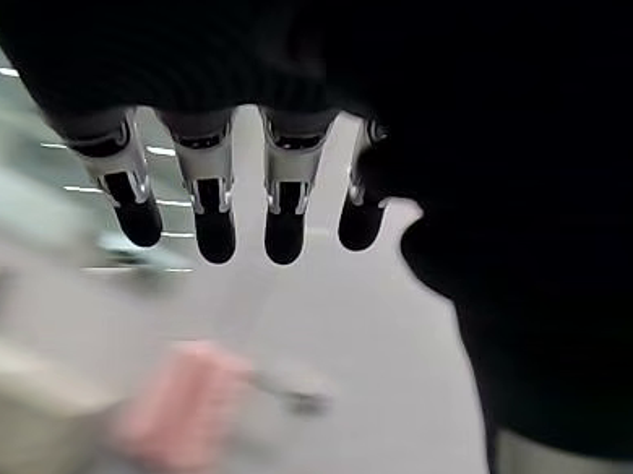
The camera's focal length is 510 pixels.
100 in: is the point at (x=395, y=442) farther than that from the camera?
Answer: no
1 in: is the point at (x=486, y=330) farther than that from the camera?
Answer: yes
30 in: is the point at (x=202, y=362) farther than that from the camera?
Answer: yes
